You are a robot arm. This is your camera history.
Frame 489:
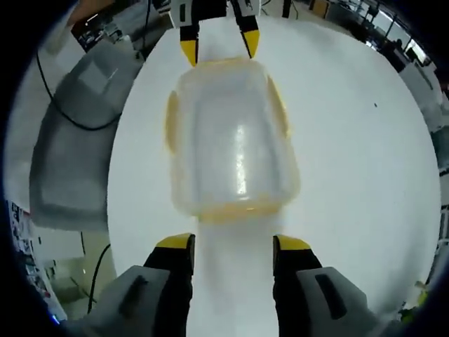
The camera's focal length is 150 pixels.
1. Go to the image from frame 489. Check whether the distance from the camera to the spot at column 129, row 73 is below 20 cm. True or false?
false
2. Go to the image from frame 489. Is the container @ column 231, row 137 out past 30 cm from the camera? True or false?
false
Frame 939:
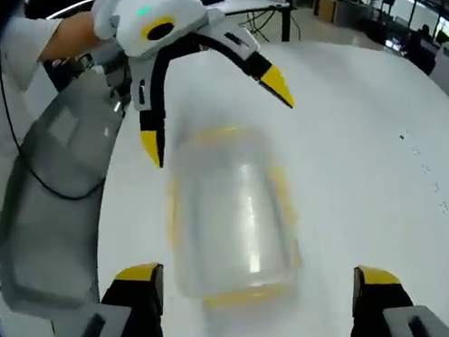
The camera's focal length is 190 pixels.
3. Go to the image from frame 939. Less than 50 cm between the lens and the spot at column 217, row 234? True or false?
true
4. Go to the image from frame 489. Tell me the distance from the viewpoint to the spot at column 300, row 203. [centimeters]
17.3 cm
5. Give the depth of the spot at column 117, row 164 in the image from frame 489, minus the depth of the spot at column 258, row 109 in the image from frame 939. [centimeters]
-12.9 cm
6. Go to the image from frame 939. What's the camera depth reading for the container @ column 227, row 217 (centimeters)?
23.9 cm
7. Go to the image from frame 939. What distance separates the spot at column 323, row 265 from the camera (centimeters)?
18.2 cm
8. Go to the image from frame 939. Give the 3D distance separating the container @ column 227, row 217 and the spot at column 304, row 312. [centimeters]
15.2 cm
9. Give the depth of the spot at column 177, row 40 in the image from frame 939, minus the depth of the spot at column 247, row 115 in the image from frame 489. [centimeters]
-4.9 cm
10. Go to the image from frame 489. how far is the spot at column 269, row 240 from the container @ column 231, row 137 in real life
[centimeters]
14.7 cm
